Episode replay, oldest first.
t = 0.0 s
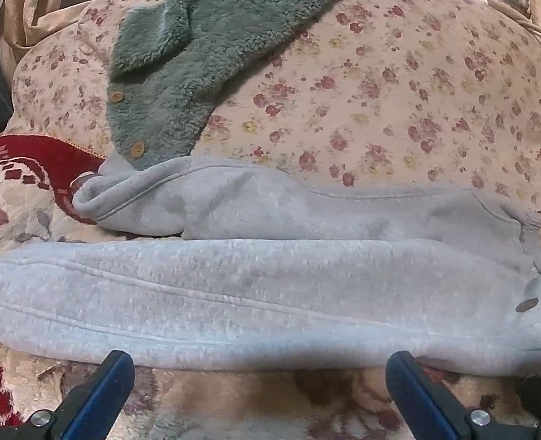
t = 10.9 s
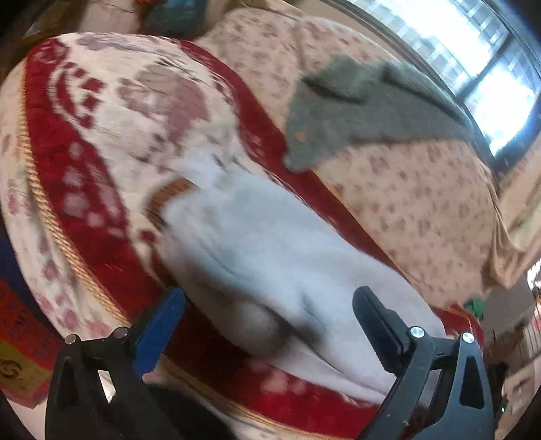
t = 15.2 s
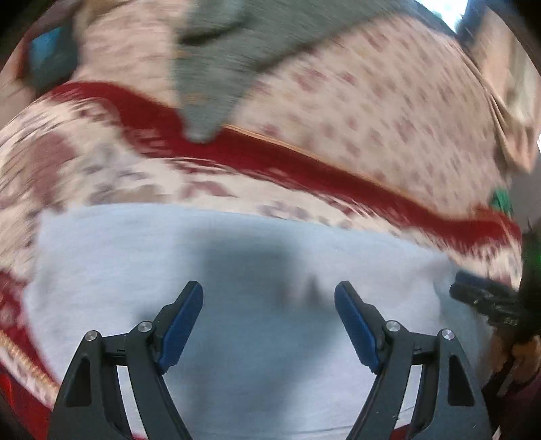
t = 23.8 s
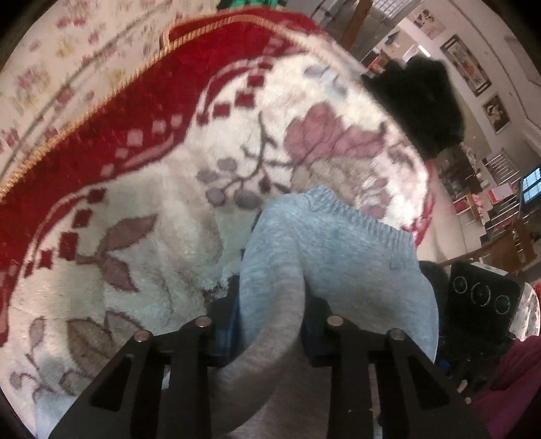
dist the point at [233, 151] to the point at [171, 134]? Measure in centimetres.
8.1 cm
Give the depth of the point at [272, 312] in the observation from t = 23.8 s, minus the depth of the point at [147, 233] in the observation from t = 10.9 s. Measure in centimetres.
-10.2 cm
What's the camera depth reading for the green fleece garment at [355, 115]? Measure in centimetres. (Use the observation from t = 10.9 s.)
43.7 cm
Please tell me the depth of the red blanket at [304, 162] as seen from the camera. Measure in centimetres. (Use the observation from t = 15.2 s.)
39.6 cm
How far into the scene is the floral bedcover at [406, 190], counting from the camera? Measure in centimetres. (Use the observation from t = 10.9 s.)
51.3 cm
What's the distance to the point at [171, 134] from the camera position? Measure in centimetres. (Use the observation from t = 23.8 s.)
21.5 cm
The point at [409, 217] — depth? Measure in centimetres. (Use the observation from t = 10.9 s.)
52.5 cm
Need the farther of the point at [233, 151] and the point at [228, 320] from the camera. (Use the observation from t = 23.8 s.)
the point at [233, 151]
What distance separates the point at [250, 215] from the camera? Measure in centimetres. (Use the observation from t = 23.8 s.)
19.4 cm
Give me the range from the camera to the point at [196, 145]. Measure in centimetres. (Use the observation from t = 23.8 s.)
22.2 cm
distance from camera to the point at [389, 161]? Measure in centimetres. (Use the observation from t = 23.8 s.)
24.6 cm
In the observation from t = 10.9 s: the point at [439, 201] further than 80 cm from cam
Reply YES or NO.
NO
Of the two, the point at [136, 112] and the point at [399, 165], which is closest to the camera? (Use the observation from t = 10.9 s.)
the point at [136, 112]
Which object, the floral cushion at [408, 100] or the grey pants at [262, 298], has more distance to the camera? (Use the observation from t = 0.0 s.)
the floral cushion
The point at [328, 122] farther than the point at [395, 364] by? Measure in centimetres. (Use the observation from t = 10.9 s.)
39.2 cm
